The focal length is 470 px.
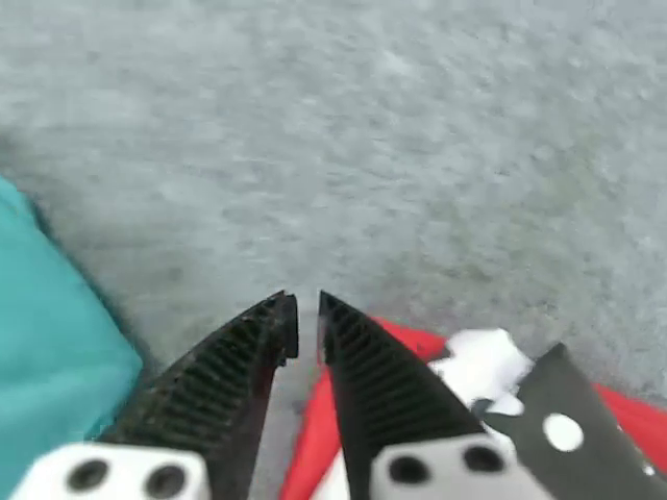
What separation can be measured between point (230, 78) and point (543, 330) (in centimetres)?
16.3

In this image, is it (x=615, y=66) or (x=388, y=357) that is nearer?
(x=388, y=357)

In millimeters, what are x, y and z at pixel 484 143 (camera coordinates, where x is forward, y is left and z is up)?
(193, -64, 41)

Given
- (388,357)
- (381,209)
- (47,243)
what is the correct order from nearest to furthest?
(388,357)
(47,243)
(381,209)

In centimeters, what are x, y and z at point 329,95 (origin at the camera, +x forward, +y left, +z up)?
(17.9, -0.1, 5.6)

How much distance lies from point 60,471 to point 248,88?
0.136 metres

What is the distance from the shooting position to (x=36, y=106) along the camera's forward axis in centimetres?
15.8

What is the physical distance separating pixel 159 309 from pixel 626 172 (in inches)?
7.94

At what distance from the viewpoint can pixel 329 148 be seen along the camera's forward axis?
0.180 metres

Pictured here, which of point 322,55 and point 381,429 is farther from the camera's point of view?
point 322,55

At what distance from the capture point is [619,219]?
208mm

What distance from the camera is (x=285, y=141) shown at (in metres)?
0.176

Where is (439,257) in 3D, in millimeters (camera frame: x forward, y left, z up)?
(191, -45, -6)

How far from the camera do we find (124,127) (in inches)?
6.46

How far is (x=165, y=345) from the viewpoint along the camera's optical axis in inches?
6.72

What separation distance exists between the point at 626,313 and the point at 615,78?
0.103 meters

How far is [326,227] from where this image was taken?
18.1 cm

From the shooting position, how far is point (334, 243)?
0.182 m

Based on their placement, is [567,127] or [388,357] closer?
[388,357]

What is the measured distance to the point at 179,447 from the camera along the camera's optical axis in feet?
0.262

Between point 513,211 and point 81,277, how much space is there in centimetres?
16.6

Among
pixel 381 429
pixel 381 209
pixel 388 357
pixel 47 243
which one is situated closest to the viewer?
pixel 381 429

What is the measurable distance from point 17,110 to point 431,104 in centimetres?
14.8
